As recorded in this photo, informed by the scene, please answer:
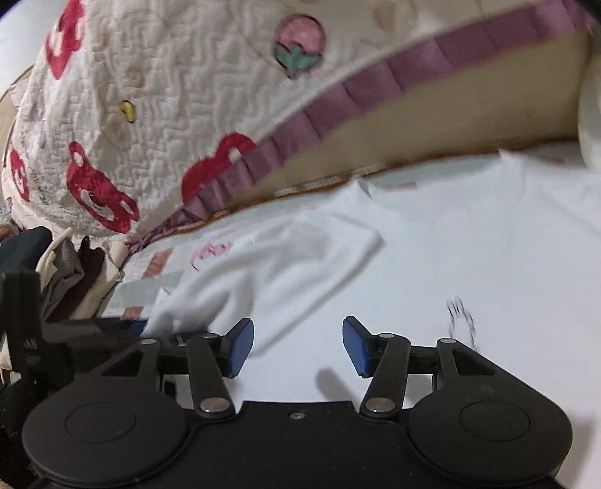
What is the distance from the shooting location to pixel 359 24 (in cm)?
20.7

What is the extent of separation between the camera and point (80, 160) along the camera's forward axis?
423 millimetres

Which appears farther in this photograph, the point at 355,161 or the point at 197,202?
the point at 197,202

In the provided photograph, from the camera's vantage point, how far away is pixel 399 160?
0.33m

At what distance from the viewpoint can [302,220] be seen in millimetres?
324

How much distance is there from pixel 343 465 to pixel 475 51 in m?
0.33

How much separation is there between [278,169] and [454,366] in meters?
0.36

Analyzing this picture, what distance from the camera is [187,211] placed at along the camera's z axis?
1.594 feet

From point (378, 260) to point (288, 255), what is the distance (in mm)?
97

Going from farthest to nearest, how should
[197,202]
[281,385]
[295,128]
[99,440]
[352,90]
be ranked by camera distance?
[197,202] → [295,128] → [352,90] → [281,385] → [99,440]

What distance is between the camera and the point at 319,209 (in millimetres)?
317

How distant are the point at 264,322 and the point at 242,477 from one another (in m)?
0.22

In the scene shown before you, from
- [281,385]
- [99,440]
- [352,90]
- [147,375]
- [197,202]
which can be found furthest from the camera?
[197,202]

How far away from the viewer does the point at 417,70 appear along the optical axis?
0.22 m

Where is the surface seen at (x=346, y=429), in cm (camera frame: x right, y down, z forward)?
(1.0, 3.6, 5.2)

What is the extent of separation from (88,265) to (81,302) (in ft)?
0.27

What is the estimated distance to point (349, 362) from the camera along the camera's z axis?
0.20 meters

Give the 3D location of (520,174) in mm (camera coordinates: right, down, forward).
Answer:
(231, -89, 211)

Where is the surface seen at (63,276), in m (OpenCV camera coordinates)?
(-0.459, 0.031, 0.407)

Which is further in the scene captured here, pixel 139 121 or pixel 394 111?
pixel 139 121

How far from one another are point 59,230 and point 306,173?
78.0cm

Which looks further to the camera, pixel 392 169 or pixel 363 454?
pixel 392 169

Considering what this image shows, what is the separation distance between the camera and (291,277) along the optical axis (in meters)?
0.28
